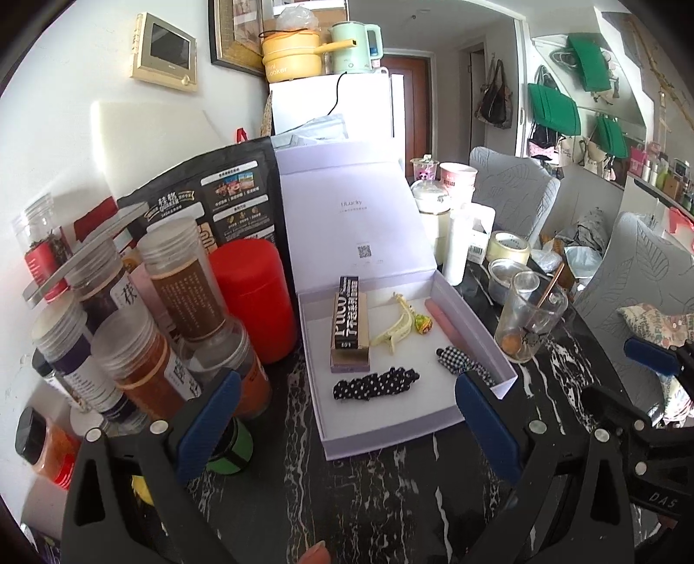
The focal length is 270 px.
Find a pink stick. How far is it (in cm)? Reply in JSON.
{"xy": [445, 319], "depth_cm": 37.5}
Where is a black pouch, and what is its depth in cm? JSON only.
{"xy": [204, 195], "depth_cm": 30.6}
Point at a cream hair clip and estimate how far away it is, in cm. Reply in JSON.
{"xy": [397, 330], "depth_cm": 36.2}
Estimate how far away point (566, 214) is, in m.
1.607
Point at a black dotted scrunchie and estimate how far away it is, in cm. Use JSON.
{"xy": [375, 384], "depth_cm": 29.3}
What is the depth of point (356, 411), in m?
0.288
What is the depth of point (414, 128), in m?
3.163
